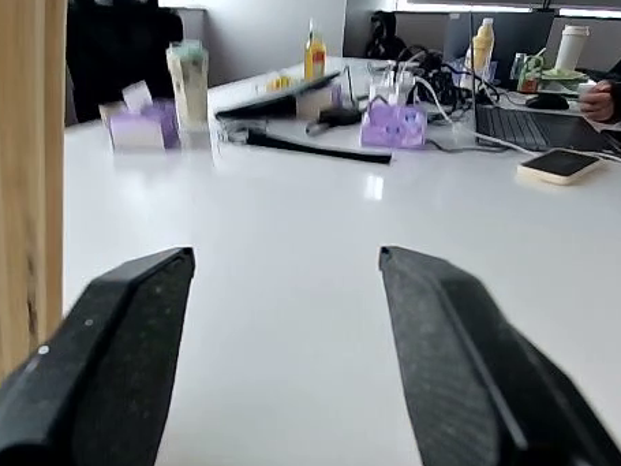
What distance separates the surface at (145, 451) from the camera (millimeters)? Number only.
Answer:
72
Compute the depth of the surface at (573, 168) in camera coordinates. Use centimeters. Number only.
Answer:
66.3
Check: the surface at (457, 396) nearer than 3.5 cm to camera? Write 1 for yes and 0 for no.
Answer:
0
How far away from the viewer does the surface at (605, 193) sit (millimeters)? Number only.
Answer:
604
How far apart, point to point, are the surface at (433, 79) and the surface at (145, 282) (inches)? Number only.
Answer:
36.0
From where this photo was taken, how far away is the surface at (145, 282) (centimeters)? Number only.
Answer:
7.5
